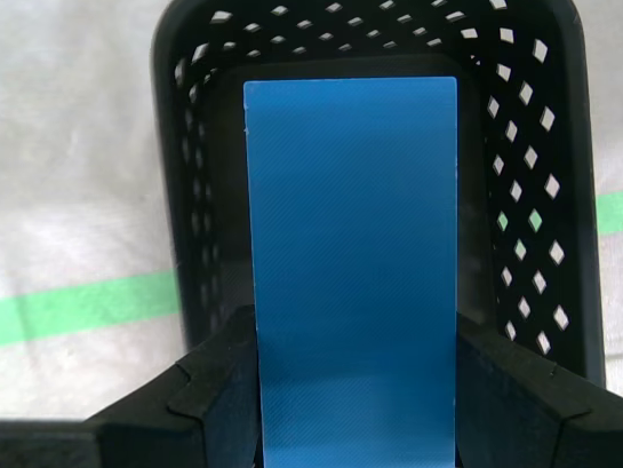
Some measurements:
The point at (290, 109) and the point at (608, 134): which is further from the camera?
The point at (608, 134)

The point at (206, 317) and the point at (233, 410): which is further from the camera?
The point at (206, 317)

The point at (494, 18) and the point at (277, 363): which is further from the camera?
The point at (494, 18)

